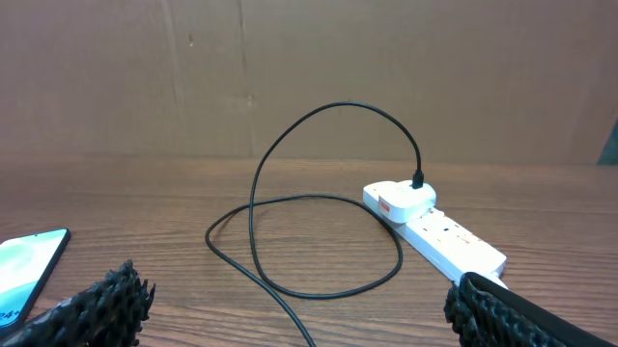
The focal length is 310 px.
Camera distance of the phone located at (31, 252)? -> 0.379 m.
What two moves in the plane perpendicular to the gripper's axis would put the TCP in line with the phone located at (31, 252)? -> Left by 0.337 m, down by 0.175 m.
